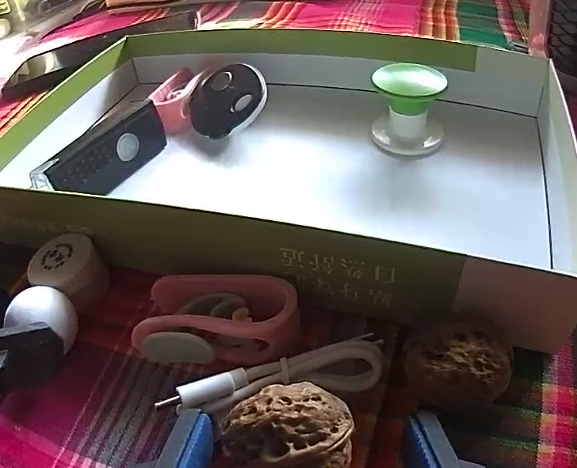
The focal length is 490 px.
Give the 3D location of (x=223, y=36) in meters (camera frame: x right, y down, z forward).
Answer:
(-0.036, -0.109, 0.252)

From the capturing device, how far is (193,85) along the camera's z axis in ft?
0.788

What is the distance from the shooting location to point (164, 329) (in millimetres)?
134

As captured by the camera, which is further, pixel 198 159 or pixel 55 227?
pixel 198 159

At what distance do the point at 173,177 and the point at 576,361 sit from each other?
174 mm

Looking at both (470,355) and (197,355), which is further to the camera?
(197,355)

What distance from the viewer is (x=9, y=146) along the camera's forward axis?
0.661 feet

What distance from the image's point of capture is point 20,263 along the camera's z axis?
0.185 m

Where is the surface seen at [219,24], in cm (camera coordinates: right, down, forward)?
(-5.6, -17.2, 37.0)

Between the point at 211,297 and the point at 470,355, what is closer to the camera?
the point at 470,355

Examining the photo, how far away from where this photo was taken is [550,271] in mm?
109

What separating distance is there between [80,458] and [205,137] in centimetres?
15.8

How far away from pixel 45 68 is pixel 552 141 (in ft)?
1.127

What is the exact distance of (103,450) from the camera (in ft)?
0.406

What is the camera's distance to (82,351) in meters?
0.150

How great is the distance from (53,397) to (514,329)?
14.3 centimetres

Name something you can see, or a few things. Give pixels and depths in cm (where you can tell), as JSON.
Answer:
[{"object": "pink band", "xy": [218, 315]}, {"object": "walnut", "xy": [285, 450], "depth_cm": 9.7}, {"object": "white cable", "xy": [306, 370]}]

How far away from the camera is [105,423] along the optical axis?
13.0 cm
